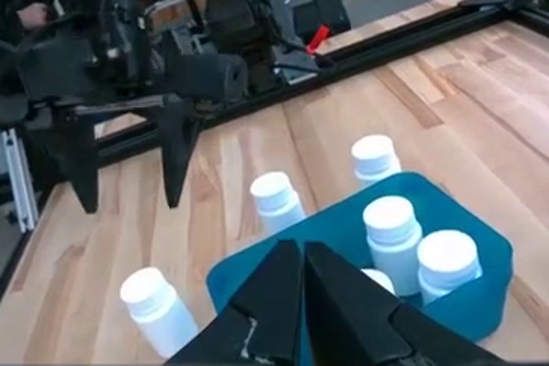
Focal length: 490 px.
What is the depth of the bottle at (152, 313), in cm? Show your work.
True span ≈ 3.8 cm
Edge pixels: (137, 325), (177, 296)
Span in pixels = sqrt((177 - 137)^2 + (325 - 296)^2) = 49 px
Distance = focal length * true span / span in pixels = 490 * 3.8 / 49 = 38.0 cm
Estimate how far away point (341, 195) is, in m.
0.507
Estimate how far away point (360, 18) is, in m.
3.206
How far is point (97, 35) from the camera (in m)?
0.307
